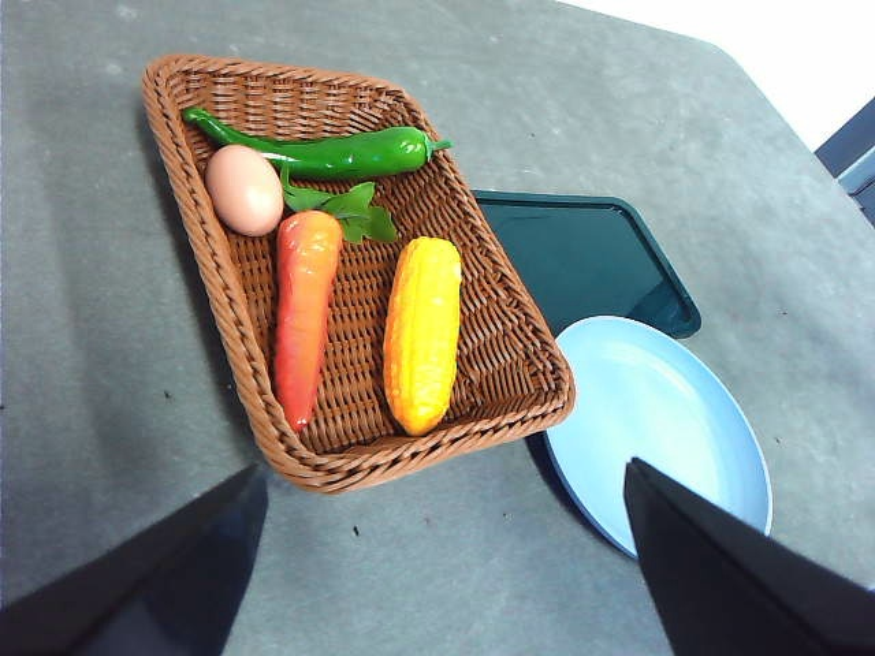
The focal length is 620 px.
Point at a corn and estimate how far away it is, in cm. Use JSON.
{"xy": [421, 332], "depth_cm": 36.3}
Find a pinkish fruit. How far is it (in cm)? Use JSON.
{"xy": [244, 189], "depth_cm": 37.2}
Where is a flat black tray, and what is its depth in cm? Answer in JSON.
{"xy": [588, 261], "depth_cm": 56.6}
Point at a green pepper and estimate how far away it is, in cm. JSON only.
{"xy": [330, 152], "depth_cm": 43.1}
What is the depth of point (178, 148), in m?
0.348
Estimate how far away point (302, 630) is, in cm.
30.2
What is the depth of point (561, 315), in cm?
50.7
